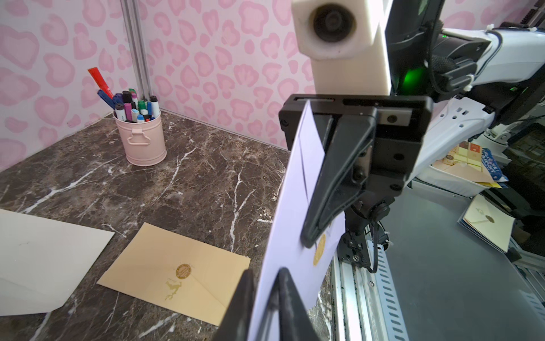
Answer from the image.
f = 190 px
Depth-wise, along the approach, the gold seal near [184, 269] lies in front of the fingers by 164 mm.
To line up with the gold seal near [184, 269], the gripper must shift left.
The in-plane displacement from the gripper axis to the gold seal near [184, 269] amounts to 144 mm left and 210 mm down.
